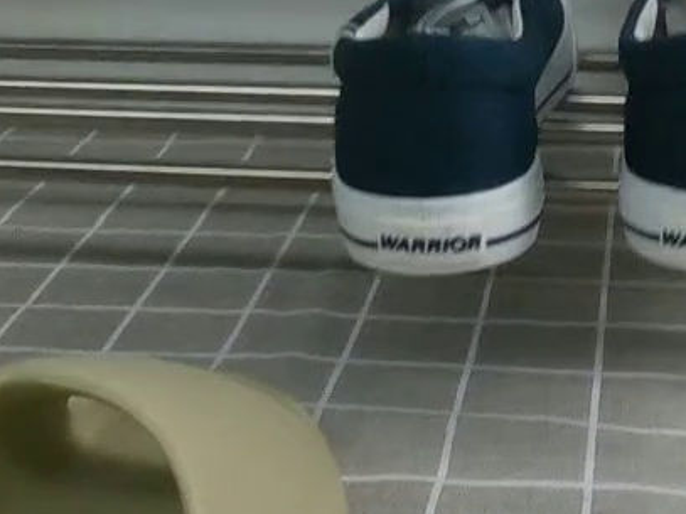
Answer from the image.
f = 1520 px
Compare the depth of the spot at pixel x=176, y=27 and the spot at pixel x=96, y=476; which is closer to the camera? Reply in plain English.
The spot at pixel x=96, y=476, by the look of it.

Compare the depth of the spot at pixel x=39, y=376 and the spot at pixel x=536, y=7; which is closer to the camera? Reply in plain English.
The spot at pixel x=39, y=376, by the look of it.

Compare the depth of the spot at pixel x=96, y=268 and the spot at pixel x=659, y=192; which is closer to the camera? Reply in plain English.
The spot at pixel x=659, y=192, by the look of it.

